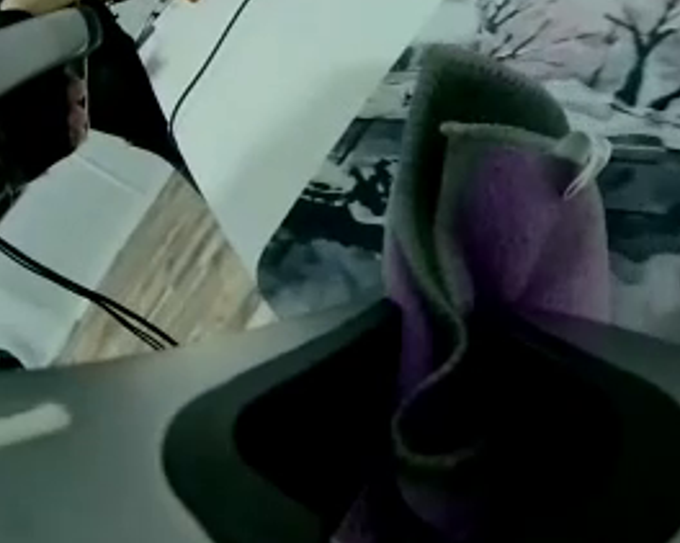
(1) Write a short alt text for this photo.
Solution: A purple and grey fabric item stands at the gripper, in front of a surface printed with a wintry tree scene.
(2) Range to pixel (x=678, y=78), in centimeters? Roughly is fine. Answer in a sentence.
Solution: The distance from the camera to pixel (x=678, y=78) is 9 cm.
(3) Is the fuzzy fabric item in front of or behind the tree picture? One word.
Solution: front
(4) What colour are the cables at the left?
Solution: Black
